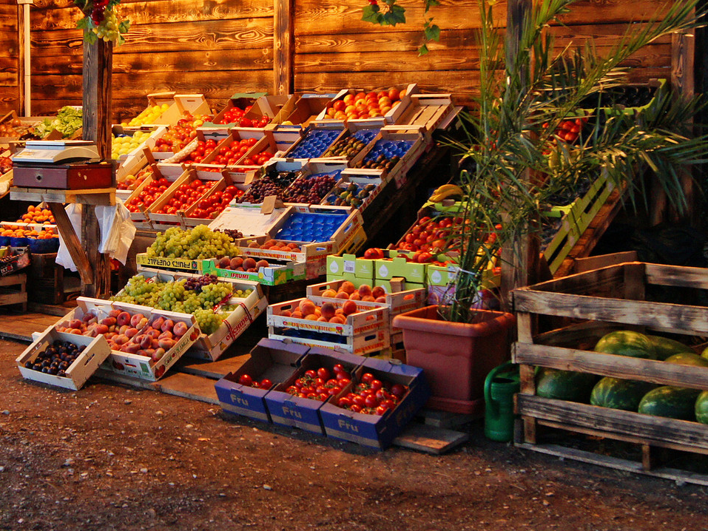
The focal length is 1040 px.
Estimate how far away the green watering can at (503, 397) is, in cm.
493.4
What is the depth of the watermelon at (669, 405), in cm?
440.6
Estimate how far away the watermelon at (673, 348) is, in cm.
476.2
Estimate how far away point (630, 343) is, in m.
4.711
